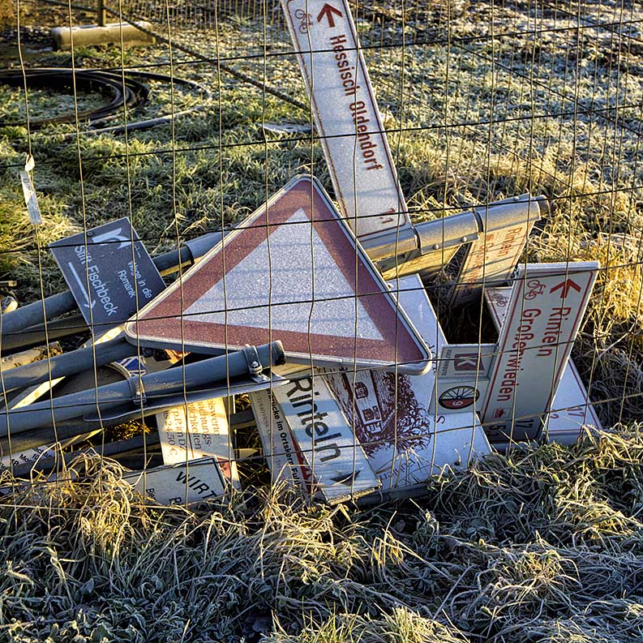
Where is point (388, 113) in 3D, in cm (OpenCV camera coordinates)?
(49, -150, 652)

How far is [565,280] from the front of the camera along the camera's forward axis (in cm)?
347

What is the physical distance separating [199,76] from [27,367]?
528 centimetres

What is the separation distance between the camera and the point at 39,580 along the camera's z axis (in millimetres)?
2943

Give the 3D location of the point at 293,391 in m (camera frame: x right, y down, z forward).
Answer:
(-0.11, 0.27, 3.46)

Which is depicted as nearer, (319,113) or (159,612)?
(159,612)

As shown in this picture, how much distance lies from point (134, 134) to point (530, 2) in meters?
5.25

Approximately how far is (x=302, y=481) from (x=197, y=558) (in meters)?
0.49

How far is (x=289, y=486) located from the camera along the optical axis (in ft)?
10.8

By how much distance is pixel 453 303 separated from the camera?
4.27m

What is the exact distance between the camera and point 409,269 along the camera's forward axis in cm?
392

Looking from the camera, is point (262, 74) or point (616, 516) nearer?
point (616, 516)

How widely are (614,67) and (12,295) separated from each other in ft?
19.8

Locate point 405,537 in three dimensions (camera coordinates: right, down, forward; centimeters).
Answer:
(30, 78, 322)

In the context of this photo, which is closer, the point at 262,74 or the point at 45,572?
the point at 45,572

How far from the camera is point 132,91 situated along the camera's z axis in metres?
7.59

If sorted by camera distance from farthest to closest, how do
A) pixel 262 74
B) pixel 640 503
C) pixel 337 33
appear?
pixel 262 74 → pixel 337 33 → pixel 640 503

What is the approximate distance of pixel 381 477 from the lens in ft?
11.2

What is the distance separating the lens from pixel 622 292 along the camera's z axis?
4286 mm

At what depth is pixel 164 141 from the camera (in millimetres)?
6636

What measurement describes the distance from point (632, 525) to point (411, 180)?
2868mm

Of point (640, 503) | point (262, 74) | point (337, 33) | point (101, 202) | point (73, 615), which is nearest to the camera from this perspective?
point (73, 615)

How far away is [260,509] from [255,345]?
59 cm
